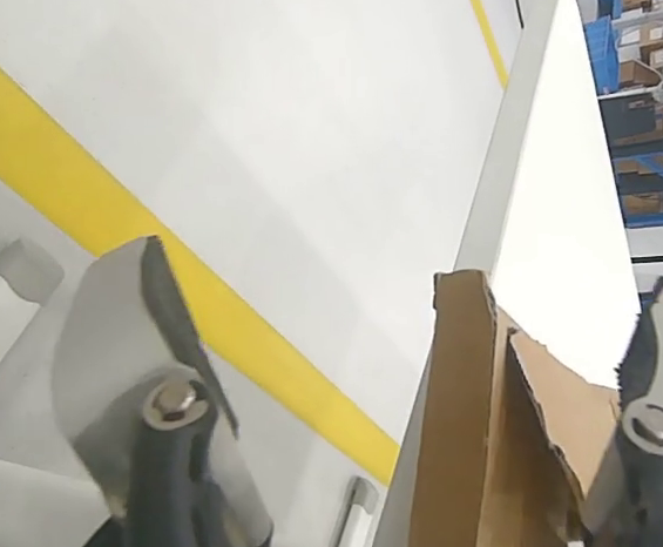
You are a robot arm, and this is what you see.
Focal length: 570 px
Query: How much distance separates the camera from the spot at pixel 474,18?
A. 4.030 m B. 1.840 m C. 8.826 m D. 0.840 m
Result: B
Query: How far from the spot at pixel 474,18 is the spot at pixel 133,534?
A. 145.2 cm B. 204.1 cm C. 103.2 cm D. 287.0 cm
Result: B
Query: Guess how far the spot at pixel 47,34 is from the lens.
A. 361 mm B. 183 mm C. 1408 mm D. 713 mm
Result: D
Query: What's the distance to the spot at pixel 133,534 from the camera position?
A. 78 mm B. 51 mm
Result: A
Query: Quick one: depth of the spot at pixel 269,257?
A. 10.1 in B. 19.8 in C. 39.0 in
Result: C
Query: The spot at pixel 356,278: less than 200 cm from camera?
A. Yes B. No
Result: A
